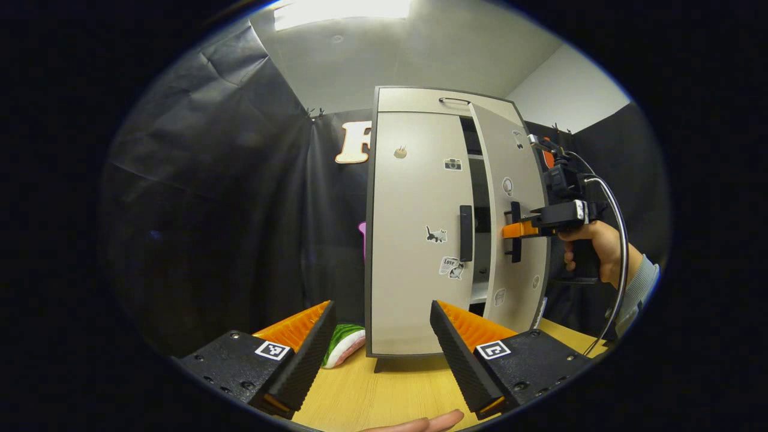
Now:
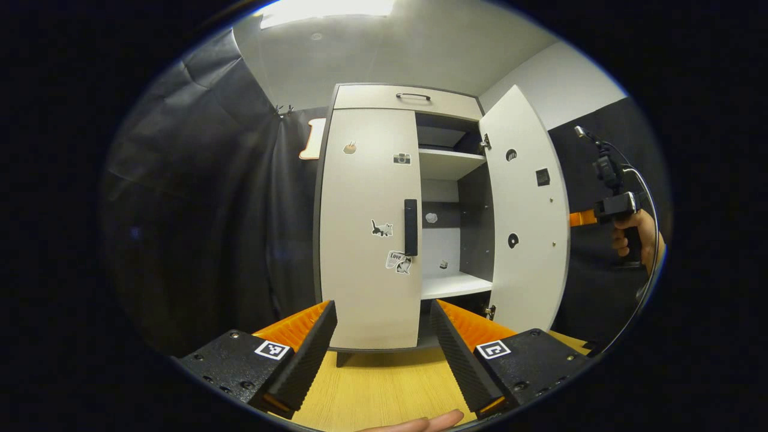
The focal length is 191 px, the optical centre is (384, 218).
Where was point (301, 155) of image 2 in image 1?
[337, 158]
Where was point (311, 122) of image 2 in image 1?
[345, 126]
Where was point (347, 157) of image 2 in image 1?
[397, 161]
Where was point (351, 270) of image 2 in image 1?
[403, 277]
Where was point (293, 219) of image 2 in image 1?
[330, 223]
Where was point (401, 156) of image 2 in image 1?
[452, 161]
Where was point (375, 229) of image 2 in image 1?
[430, 235]
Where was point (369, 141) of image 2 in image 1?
[418, 146]
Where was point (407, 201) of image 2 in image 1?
[462, 207]
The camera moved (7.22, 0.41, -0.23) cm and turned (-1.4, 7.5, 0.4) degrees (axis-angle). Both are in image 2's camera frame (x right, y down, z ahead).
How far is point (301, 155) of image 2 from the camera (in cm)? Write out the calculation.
Match in image 1: (337, 158)
Lens distortion: too large to triangulate
Estimated depth ≈ 94.1 cm
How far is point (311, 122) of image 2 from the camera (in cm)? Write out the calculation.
Match in image 1: (345, 126)
Lens distortion: too large to triangulate
Estimated depth ≈ 96.4 cm
